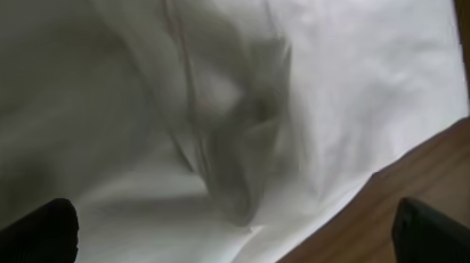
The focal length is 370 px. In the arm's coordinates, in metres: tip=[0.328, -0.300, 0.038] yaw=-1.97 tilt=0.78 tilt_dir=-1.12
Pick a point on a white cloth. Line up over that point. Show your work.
White cloth: pixel (115, 136)
Where the gripper would land: (163, 192)
Offset right in the picture ≈ -0.017 m
Offset up in the picture ≈ 0.020 m
Picture right, in the arm's axes = (cos(yaw), sin(yaw)) = (cos(-1.97), sin(-1.97)) = (-0.389, -0.921)
Picture up, in the arm's axes = (-sin(yaw), cos(yaw)) = (0.921, -0.389)
Move = offset right × picture right + offset up × picture up = -0.017 × (-0.389, -0.921) + 0.020 × (0.921, -0.389) = (0.025, 0.008) m
Target = tip + move = (0.328, -0.300) + (0.025, 0.008) = (0.353, -0.292) m
Distance to move = √(0.025² + 0.008²) = 0.026 m
Lined up before moving (within 0.02 m)? 0.026 ≥ 0.02, so no
